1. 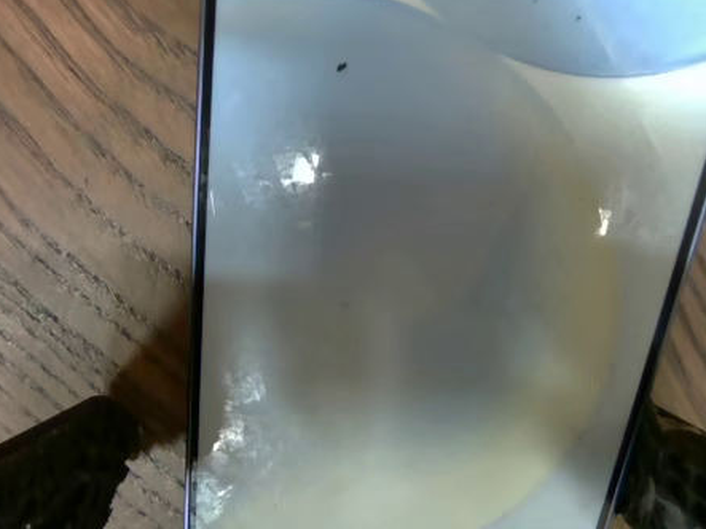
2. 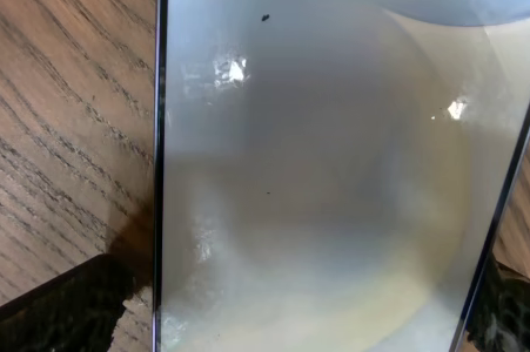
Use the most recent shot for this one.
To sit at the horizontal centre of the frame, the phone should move left.
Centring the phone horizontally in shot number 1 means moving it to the left.
